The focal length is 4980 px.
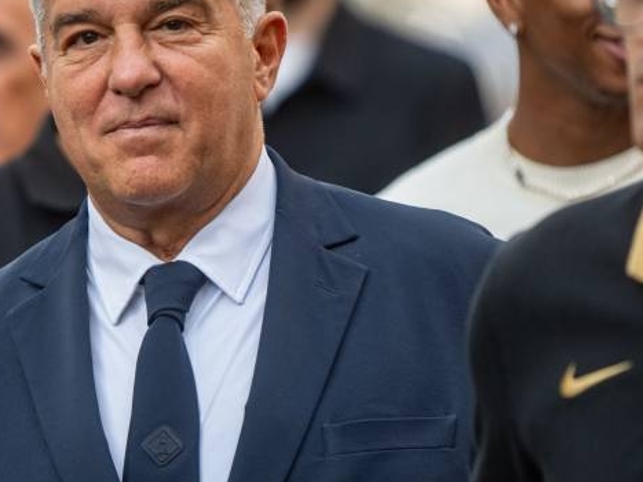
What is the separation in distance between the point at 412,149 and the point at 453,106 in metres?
0.37

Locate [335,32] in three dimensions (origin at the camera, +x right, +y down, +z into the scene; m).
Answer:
(0.04, -0.65, 15.52)

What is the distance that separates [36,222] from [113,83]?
3.48 metres

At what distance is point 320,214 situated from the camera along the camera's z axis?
8810 millimetres

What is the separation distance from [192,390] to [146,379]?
0.26ft

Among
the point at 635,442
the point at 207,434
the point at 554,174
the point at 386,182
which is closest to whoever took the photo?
the point at 635,442

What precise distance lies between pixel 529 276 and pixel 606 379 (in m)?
0.32

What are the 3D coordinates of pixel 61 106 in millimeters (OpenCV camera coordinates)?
(-458, -236, 8751)

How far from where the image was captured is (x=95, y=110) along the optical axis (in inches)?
339

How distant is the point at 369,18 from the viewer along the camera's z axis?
1628cm

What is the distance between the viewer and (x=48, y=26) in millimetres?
8774

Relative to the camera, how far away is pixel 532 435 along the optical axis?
278 inches

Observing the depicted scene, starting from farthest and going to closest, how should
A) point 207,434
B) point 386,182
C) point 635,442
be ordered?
point 386,182 → point 207,434 → point 635,442

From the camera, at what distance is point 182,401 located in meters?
8.28

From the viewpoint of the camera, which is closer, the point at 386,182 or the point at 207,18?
the point at 207,18

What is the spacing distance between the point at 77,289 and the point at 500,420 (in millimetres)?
1582

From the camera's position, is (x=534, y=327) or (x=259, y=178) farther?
(x=259, y=178)

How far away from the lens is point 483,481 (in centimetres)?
737

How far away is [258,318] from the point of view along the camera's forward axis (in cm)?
860

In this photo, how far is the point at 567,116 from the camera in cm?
1119

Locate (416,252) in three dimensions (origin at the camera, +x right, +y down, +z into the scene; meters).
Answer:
(0.17, 0.02, 8.70)

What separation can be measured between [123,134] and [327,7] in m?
7.46

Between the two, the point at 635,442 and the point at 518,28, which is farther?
the point at 518,28
